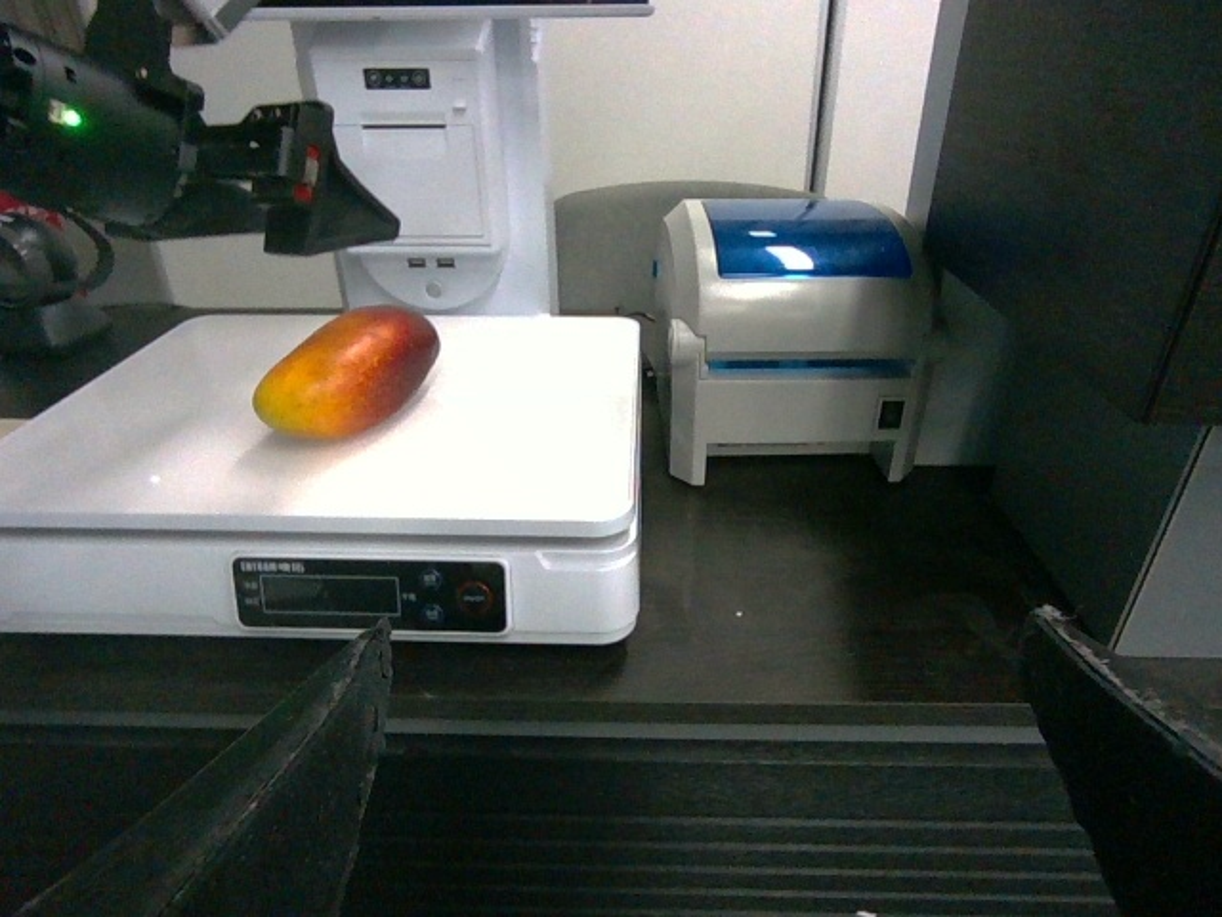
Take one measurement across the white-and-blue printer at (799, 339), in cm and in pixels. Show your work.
Real span ≈ 18.4 cm
Edge pixels: (661, 342), (945, 337)
Apparent span = √((945 - 661)² + (342 - 337)²) = 284 px
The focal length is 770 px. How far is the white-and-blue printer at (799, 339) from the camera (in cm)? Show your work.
Depth = focal length × real span / apparent span = 770 × 18.4 / 284 = 49.9 cm
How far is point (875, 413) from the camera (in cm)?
51.8
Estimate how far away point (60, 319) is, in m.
0.756
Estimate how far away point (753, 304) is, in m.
0.480
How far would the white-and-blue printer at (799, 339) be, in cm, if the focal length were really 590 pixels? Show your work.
Depth = focal length × real span / apparent span = 590 × 18.4 / 284 = 38.2 cm
